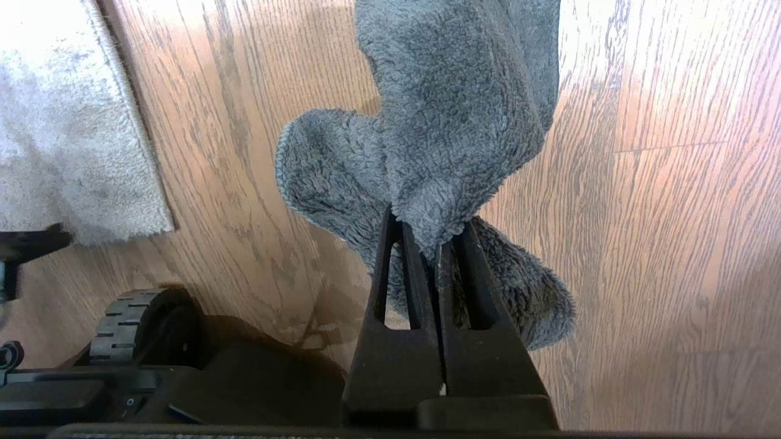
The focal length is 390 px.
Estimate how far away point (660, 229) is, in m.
0.48
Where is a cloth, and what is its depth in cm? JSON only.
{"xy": [80, 180], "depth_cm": 45.6}
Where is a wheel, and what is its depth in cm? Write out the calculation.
Pixel: (142, 314)
Edges: (126, 292), (148, 350)
Size in the image = √((148 - 126)² + (350 - 292)²) = 62 px
Real size ≈ 7.4 cm
Distance = focal length · real size / size in the image = 390 · 7.4 / 62 = 46.5 cm
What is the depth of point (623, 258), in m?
0.50
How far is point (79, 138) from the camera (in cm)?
43.8
